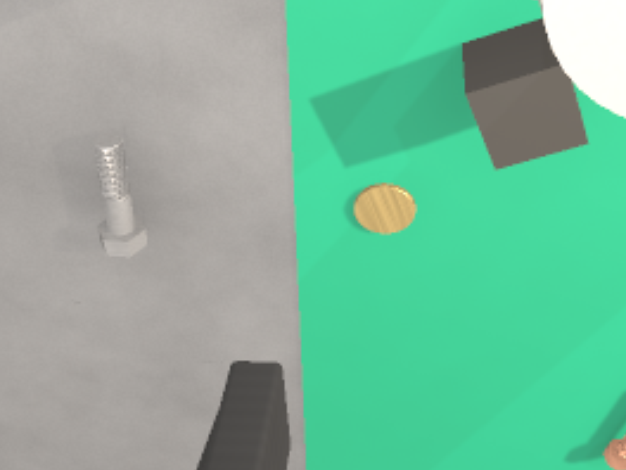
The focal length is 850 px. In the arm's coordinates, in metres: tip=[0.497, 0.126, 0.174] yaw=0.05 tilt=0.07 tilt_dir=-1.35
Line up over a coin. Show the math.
Coin: at (385, 207)
Spot straight below the gripper: (456, 60)
Offset right in the image ≈ -0.020 m
Offset up in the image ≈ -0.051 m
Image right, in the arm's axes = (cos(yaw), sin(yaw)) = (cos(0.05), sin(0.05)) = (0.999, 0.050)
Image up, in the arm's axes = (-sin(yaw), cos(yaw)) = (-0.050, 0.999)
Move = offset right × image right + offset up × image up = -0.020 × (0.999, 0.050) + (-0.051) × (-0.050, 0.999) = (-0.017, -0.052) m
New position = tip + move = (0.497, 0.126) + (-0.017, -0.052) = (0.480, 0.074) m
Distance to move = √((-0.017)² + (-0.052)²) = 0.055 m
Lined up before moving (within 0.02 m)? 0.055 ≥ 0.02, so no
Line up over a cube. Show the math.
Cube: at (520, 96)
Spot straight below the gripper: (456, 60)
Offset right in the image ≈ 0.014 m
Offset up in the image ≈ 0.004 m
Image right, in the arm's axes = (cos(yaw), sin(yaw)) = (cos(0.05), sin(0.05)) = (0.999, 0.050)
Image up, in the arm's axes = (-sin(yaw), cos(yaw)) = (-0.050, 0.999)
Move = offset right × image right + offset up × image up = 0.014 × (0.999, 0.050) + 0.004 × (-0.050, 0.999) = (0.014, 0.005) m
New position = tip + move = (0.497, 0.126) + (0.014, 0.005) = (0.511, 0.131) m
Distance to move = √(0.014² + 0.005²) = 0.015 m
Lined up before moving (within 0.02 m)? 0.015 < 0.02, so yes
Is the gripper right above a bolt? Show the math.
Bolt: at (117, 198)
Spot straight below the gripper: (456, 60)
Offset right in the image ≈ -0.097 m
Offset up in the image ≈ -0.043 m
Image right, in the arm's axes = (cos(yaw), sin(yaw)) = (cos(0.05), sin(0.05)) = (0.999, 0.050)
Image up, in the arm's axes = (-sin(yaw), cos(yaw)) = (-0.050, 0.999)
Move = offset right × image right + offset up × image up = -0.097 × (0.999, 0.050) + (-0.043) × (-0.050, 0.999) = (-0.095, -0.048) m
New position = tip + move = (0.497, 0.126) + (-0.095, -0.048) = (0.402, 0.078) m
Distance to move = √((-0.095)² + (-0.048)²) = 0.106 m
Lined up (within 0.02 m)? 0.106 ≥ 0.02, so no
